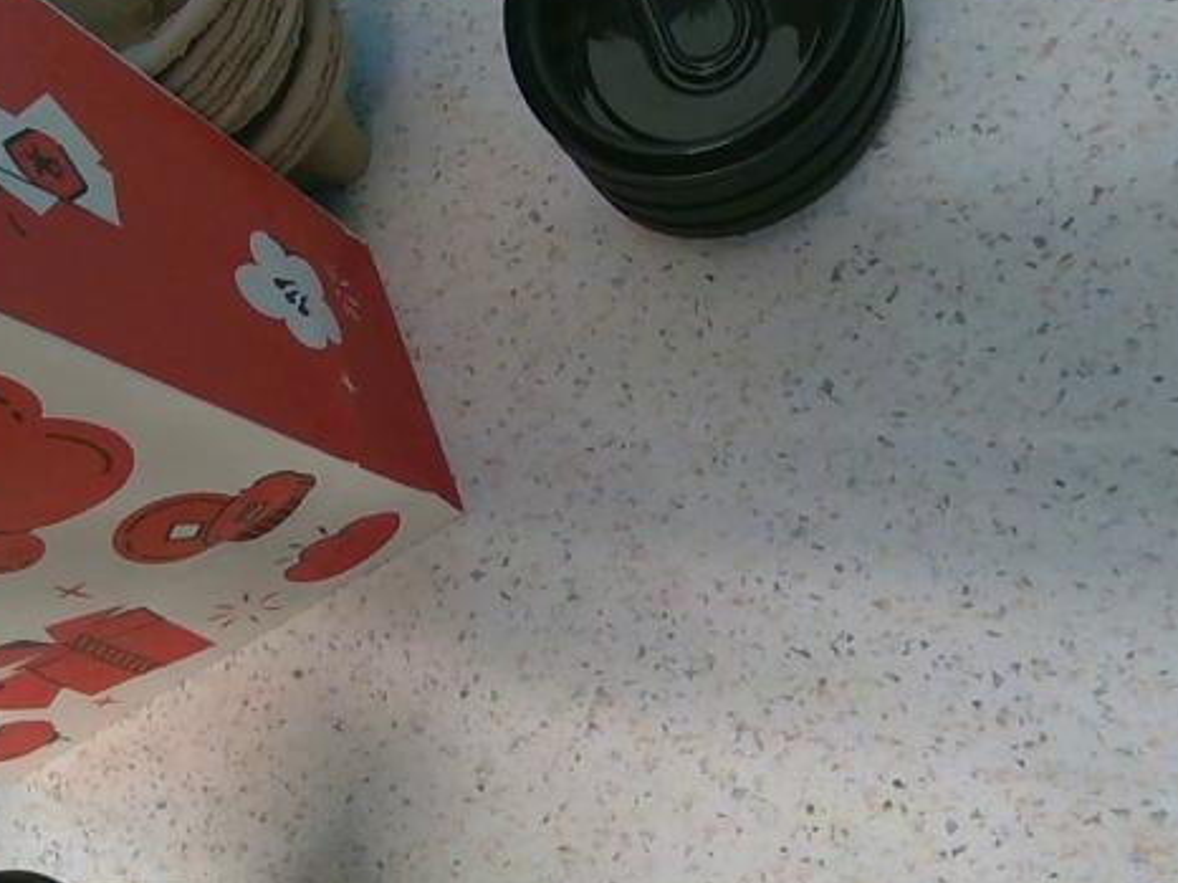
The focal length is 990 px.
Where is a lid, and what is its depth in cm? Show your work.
Pixel: (658, 64)
Edge pixels: (514, 68), (848, 68)
Size in pixels = 848 - 514 = 334 px
True size ~ 7.9 cm
Distance = focal length * true size / size in pixels = 990 * 7.9 / 334 = 23.4 cm
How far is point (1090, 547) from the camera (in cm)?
22.0
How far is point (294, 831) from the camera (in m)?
0.31
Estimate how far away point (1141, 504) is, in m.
0.22
